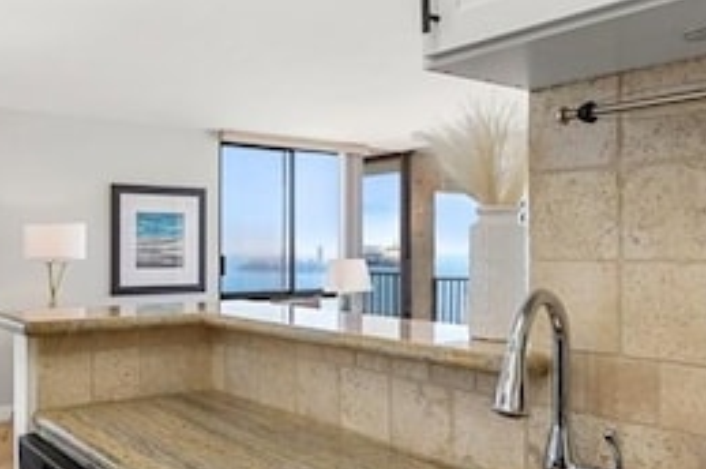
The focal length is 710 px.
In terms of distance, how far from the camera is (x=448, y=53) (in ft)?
3.92

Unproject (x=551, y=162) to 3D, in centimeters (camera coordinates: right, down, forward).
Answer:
(33, -13, 142)

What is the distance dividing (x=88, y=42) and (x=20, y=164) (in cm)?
193

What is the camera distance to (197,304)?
229cm

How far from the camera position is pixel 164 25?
3.33 metres

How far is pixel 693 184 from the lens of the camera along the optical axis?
127 centimetres

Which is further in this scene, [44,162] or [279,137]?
[279,137]

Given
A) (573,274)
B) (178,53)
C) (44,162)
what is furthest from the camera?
(44,162)

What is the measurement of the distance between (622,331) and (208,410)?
1006 millimetres

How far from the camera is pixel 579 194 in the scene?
4.54 feet

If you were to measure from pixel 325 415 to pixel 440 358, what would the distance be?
46 centimetres

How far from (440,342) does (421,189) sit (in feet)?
20.7

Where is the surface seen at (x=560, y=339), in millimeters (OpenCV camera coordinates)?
(314, 174, 1304)

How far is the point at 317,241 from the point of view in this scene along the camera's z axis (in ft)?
24.1

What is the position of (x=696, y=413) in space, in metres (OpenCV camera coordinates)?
(0.49, 0.27, 1.26)

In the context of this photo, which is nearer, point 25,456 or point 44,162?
point 25,456

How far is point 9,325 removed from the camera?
1711 millimetres

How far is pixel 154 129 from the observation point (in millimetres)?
5864

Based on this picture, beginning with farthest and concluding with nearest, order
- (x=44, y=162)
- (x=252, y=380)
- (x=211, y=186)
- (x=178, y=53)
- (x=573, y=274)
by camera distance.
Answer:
(x=211, y=186)
(x=44, y=162)
(x=178, y=53)
(x=252, y=380)
(x=573, y=274)

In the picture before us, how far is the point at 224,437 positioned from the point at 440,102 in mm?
4168

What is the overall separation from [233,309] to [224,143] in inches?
181

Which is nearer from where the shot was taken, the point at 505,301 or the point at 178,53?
the point at 505,301

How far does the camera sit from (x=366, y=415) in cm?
172
